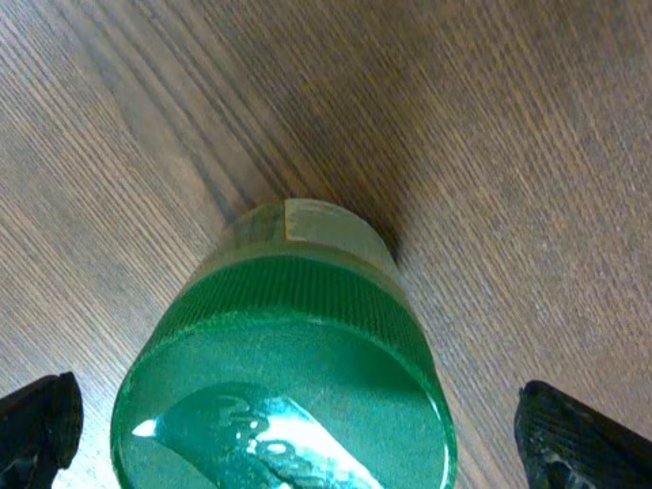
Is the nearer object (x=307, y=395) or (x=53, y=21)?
(x=307, y=395)

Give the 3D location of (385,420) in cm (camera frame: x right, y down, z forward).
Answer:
(1.0, 3.2, 8.0)

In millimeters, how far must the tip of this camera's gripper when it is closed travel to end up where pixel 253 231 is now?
48

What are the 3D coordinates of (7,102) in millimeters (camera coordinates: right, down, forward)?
(-108, -48, 139)

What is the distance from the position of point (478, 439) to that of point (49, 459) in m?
0.157

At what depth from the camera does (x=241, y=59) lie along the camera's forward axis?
0.447ft

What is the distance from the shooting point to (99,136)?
0.143 m

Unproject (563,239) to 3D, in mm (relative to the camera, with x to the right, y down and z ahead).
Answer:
(80, -2, 156)

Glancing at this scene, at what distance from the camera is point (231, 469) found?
0.276ft

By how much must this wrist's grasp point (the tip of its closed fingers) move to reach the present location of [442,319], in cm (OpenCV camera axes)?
(5.1, -0.7, 7.1)

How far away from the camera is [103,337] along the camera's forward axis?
0.167m

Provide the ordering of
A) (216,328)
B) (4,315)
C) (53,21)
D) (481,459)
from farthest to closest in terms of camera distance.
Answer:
(481,459), (4,315), (53,21), (216,328)

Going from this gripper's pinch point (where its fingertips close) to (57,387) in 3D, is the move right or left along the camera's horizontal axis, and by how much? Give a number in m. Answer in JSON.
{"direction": "left", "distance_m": 0.047}

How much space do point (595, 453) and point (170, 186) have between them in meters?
0.133

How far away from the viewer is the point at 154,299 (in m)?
0.162

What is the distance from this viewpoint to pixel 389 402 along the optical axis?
79 millimetres

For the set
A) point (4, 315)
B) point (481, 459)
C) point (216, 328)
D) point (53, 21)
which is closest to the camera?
point (216, 328)

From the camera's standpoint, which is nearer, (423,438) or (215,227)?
(423,438)

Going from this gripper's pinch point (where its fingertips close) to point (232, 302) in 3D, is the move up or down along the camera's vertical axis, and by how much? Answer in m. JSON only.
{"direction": "up", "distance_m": 0.024}

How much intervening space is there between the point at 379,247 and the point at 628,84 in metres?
0.091

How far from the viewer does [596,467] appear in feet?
0.246

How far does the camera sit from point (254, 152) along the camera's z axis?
145 mm

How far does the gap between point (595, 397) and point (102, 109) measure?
0.681 ft

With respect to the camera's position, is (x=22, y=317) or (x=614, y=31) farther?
(x=22, y=317)

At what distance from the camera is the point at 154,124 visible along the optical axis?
0.465 ft

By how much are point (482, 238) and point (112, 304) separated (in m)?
0.138

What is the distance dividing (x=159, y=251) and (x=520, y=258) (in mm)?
128
